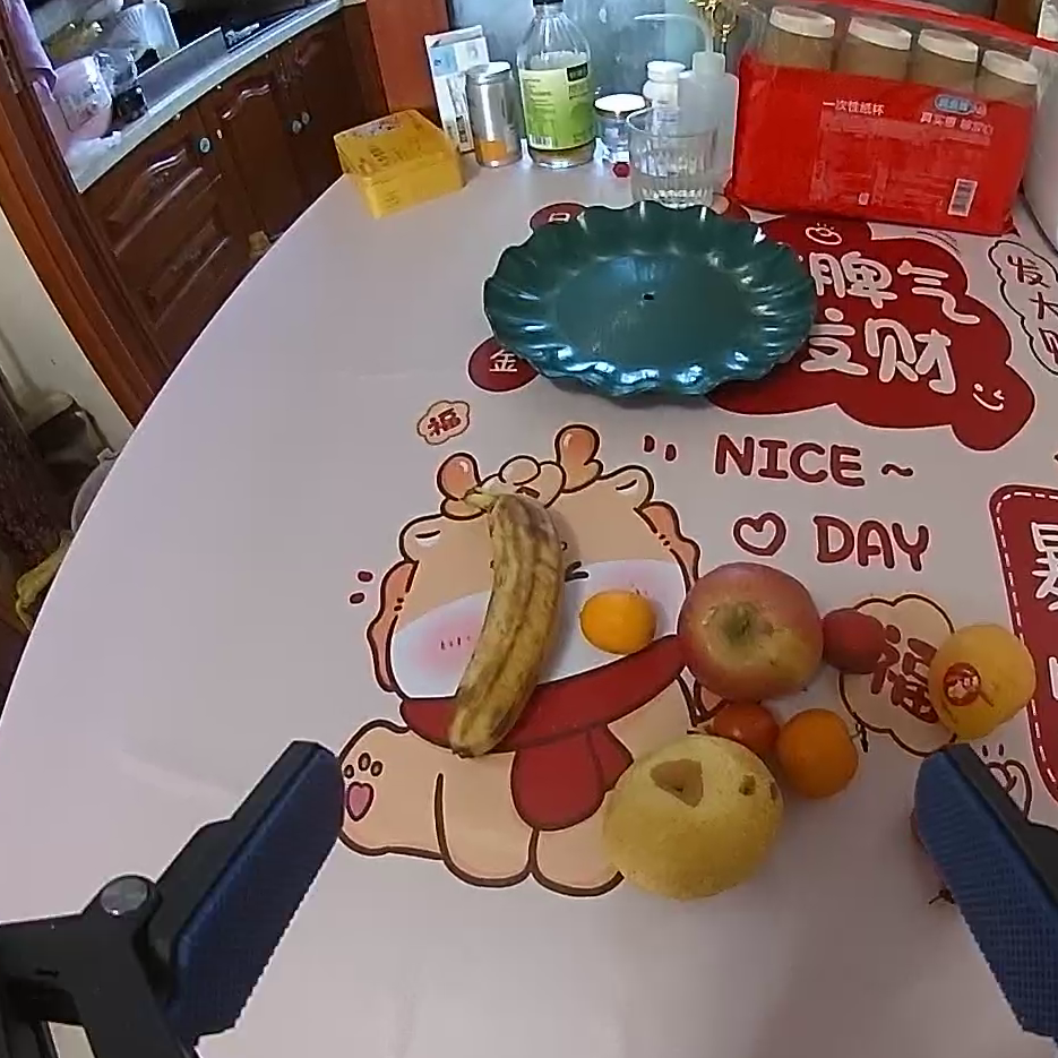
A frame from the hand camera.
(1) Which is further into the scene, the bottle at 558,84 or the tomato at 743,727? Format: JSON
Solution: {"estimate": "bottle"}
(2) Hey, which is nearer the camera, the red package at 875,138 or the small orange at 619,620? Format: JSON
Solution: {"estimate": "small orange"}
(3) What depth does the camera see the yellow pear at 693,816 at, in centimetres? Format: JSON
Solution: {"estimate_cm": 25.0}
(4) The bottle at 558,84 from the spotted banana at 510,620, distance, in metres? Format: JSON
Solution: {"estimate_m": 0.546}
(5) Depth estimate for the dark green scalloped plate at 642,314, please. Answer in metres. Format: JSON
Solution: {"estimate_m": 0.489}
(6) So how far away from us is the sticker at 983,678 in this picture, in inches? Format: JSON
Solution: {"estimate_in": 11.2}
